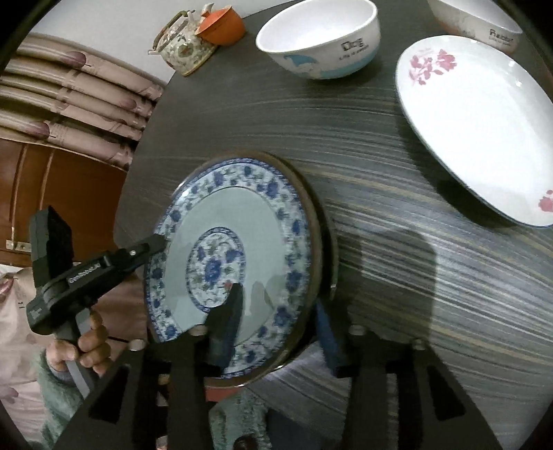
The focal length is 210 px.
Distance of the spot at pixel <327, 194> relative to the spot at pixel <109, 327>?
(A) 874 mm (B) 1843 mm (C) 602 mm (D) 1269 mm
D

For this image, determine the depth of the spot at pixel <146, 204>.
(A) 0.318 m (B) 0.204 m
A

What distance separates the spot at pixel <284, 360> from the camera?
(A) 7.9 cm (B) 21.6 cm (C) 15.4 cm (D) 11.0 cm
D

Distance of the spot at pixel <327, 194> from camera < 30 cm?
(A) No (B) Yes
B

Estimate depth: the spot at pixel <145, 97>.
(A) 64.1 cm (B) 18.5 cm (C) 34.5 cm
A

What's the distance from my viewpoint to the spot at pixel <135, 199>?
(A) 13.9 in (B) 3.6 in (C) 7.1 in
A

